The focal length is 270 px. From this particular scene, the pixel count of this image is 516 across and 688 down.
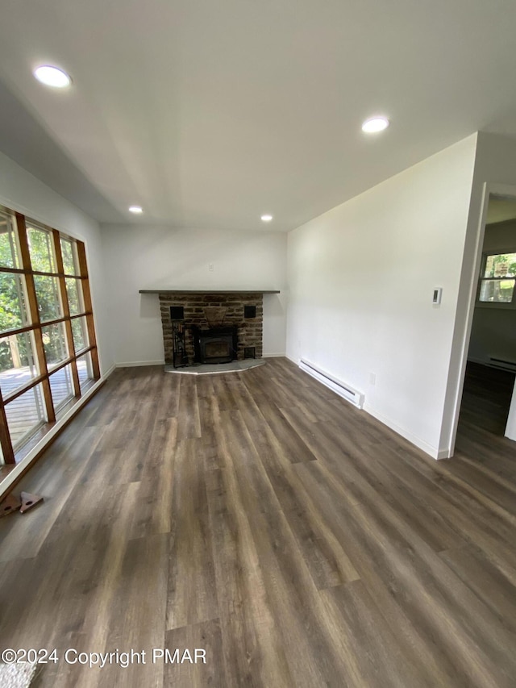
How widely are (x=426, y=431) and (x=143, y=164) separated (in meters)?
3.40

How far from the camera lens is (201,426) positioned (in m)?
2.84

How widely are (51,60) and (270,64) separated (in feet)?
3.41

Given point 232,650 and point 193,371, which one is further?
point 193,371

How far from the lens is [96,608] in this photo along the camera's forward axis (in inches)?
48.1

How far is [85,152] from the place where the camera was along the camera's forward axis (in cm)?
216

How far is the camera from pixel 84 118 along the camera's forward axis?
1.73 m

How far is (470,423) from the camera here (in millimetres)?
2873

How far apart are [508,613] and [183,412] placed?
9.21ft

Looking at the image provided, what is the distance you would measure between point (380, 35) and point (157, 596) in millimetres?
2691

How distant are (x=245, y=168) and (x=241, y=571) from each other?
9.66ft

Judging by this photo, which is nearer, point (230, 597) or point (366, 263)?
point (230, 597)

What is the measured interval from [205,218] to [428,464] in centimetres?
414

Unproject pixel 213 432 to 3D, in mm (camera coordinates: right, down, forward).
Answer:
(-446, 883, 2717)

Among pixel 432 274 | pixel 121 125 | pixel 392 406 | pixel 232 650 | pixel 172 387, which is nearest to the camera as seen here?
pixel 232 650

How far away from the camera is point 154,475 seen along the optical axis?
2.11m

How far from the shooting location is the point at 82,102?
159 centimetres

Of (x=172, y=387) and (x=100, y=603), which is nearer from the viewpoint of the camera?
(x=100, y=603)

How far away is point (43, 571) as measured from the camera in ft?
4.55

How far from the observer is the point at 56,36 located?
1.17 m

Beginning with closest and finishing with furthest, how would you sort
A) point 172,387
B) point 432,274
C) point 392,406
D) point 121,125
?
point 121,125 < point 432,274 < point 392,406 < point 172,387

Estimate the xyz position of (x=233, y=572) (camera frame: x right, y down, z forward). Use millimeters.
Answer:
(-124, 1154, 1380)

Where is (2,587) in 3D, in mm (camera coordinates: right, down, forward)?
(-1229, 1173, 1314)
